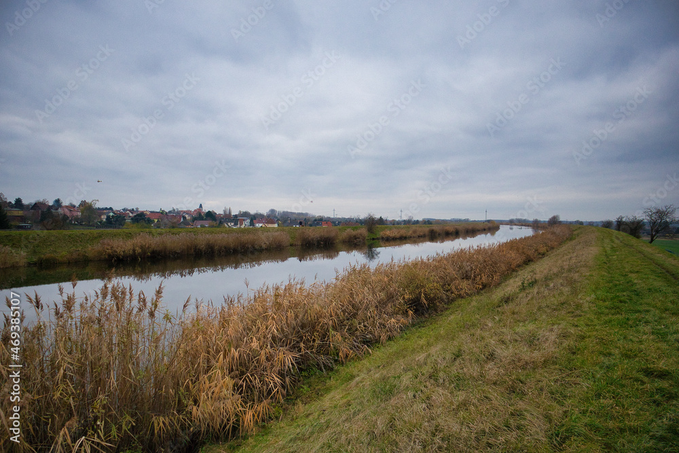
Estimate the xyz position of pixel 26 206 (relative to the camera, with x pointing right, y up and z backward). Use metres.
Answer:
(-38.12, 2.48, -32.56)

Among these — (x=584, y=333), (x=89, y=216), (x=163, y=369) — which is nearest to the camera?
(x=163, y=369)

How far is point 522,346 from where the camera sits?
14.2 feet

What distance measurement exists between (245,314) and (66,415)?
2888mm

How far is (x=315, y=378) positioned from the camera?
5.20 m

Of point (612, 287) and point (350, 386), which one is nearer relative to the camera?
point (350, 386)

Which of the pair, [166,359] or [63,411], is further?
[166,359]

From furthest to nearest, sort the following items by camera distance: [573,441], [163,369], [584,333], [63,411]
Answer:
1. [584,333]
2. [163,369]
3. [63,411]
4. [573,441]

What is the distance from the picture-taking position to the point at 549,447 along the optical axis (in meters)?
2.38

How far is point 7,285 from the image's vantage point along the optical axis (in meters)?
11.9

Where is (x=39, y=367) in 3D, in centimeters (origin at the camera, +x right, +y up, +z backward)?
(-359, -169, -321)

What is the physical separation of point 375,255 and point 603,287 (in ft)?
56.0

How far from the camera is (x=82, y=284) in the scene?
12.1 meters

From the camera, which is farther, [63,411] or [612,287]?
[612,287]

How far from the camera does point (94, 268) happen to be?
16.1m

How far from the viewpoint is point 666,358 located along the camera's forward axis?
3330 millimetres

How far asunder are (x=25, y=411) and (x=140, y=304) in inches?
55.1

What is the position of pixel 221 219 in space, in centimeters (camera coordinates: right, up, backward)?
(-2266, 130, -5119)

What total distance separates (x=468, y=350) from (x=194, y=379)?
448cm

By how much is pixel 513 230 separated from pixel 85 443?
296ft

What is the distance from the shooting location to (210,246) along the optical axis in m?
22.9

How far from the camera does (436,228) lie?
54.6 meters

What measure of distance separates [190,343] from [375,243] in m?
31.9
